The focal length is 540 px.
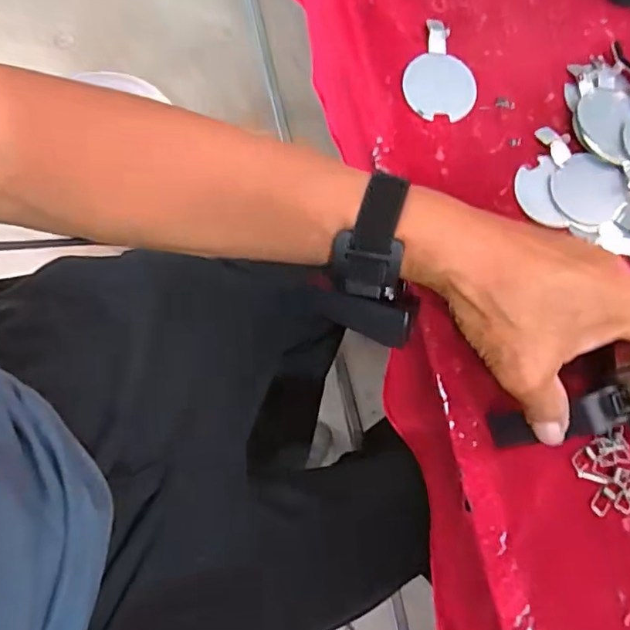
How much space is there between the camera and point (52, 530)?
361 mm

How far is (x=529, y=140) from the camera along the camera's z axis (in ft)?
1.236

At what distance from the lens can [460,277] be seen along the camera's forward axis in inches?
10.31

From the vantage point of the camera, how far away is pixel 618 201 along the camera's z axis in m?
0.364

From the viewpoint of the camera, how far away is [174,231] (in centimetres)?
28.3

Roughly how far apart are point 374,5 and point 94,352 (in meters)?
0.341

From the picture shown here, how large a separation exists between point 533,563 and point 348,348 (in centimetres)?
57.7

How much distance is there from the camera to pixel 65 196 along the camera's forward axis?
0.269 meters

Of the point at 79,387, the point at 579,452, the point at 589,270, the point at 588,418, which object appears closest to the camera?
the point at 589,270

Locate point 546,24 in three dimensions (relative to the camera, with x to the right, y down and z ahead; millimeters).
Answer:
(182, -230, 396)

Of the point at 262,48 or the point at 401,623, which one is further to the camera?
the point at 262,48

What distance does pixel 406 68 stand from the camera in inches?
14.80

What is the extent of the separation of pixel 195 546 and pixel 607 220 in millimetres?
401

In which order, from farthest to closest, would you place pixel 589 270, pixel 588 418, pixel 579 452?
pixel 579 452, pixel 588 418, pixel 589 270

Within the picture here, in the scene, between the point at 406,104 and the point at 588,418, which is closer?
the point at 588,418

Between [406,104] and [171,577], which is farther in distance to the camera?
[171,577]

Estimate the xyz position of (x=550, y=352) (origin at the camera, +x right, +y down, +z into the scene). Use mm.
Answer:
(117, 17, 261)

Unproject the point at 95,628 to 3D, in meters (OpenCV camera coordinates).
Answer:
(-0.159, 0.228, 0.425)

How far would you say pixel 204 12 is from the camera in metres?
1.232

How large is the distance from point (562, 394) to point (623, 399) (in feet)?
0.155

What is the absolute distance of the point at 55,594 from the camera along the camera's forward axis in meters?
0.364

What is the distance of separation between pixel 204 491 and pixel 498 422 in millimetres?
251

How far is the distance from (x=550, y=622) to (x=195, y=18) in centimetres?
134.7
